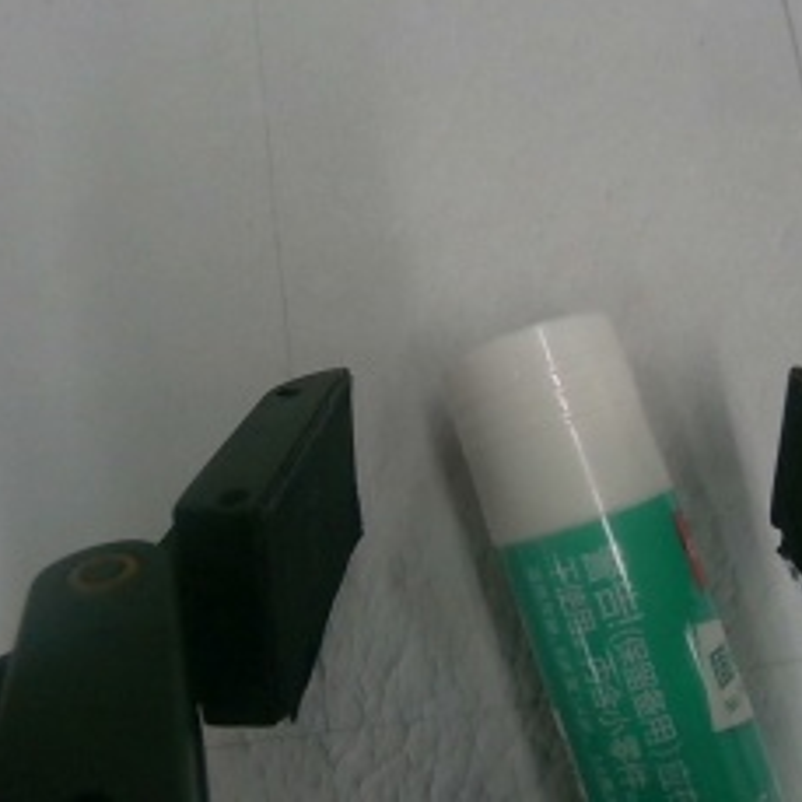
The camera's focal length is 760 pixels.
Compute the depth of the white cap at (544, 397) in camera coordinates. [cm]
Looking through the camera, the white cap at (544, 397) is about 9.7 centimetres away.

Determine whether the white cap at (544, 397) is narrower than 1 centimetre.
No.

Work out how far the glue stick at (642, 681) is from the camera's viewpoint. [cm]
The range from the camera to the glue stick at (642, 681) is 9.1 centimetres.

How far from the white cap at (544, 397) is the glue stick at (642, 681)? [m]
Going straight from the glue stick at (642, 681) to the white cap at (544, 397) covers 0.036 metres.

